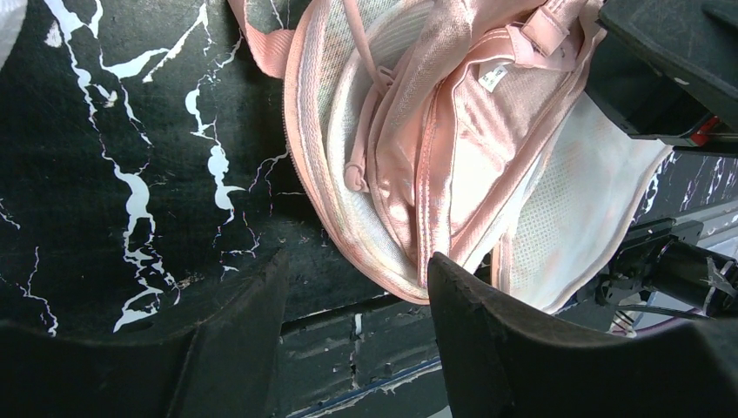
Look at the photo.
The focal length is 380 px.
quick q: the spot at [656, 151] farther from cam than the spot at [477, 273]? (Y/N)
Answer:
Y
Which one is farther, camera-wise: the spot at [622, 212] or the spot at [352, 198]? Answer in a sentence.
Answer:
Of the spot at [622, 212] and the spot at [352, 198], the one sitting further away is the spot at [622, 212].
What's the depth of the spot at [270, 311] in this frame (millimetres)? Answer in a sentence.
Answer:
In this image, the depth of the spot at [270, 311] is roughly 122 mm.
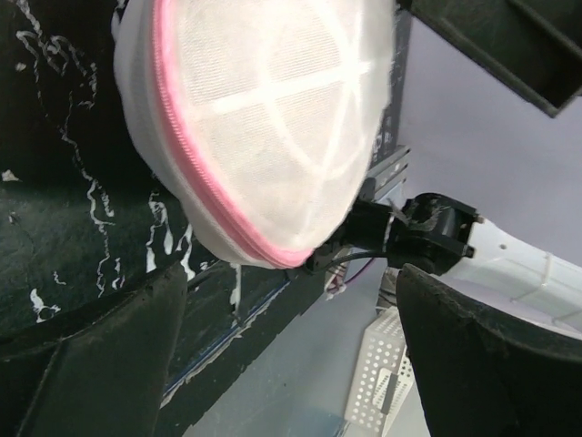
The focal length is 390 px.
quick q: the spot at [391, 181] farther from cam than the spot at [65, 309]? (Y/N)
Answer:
Y
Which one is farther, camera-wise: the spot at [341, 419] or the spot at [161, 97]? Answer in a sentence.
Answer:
Of the spot at [341, 419] and the spot at [161, 97], the one sitting further away is the spot at [341, 419].
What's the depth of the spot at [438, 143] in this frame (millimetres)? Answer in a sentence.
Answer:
In this image, the depth of the spot at [438, 143] is roughly 693 mm.
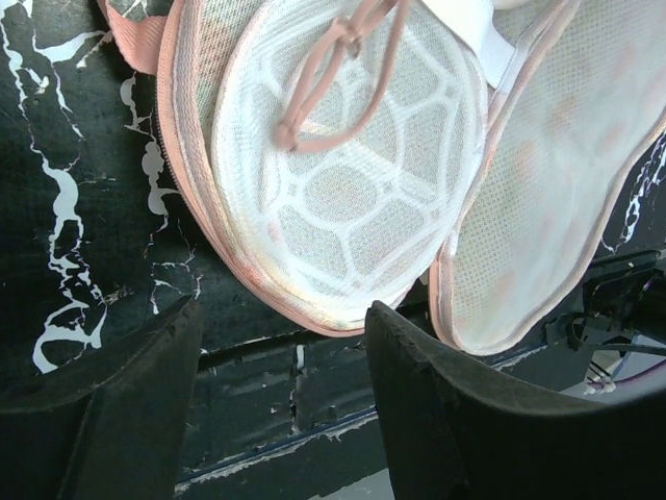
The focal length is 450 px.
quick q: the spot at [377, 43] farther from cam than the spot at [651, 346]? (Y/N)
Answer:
N
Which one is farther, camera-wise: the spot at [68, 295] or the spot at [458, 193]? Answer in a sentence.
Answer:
Of the spot at [68, 295] and the spot at [458, 193], the one sitting further away is the spot at [458, 193].
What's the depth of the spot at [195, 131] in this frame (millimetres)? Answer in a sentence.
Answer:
In this image, the depth of the spot at [195, 131] is roughly 142 mm.
